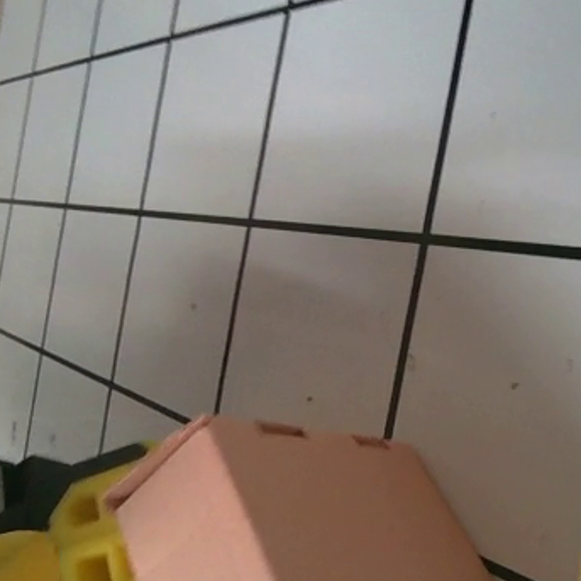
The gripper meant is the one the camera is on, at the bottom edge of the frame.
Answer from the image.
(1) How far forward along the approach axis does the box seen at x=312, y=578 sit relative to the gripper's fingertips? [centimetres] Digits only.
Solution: 3.6
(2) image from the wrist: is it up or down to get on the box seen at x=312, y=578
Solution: down
